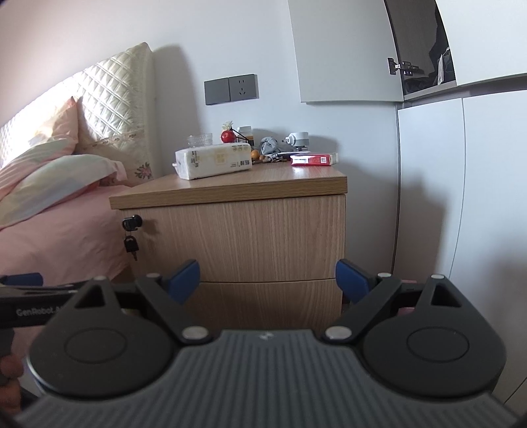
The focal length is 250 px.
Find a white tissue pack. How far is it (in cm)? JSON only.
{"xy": [207, 161], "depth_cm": 44.4}
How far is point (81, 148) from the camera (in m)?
0.683
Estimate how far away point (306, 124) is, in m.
0.761
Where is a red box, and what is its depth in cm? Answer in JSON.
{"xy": [312, 159], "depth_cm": 46.8}
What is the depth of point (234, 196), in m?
0.354
